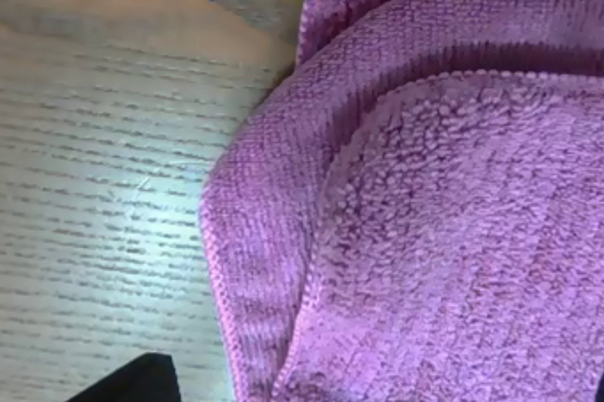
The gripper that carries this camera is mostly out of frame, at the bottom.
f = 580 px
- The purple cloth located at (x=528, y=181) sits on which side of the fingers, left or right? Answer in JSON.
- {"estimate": "right"}
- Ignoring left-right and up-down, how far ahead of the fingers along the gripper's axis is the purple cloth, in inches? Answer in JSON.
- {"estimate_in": 2.2}
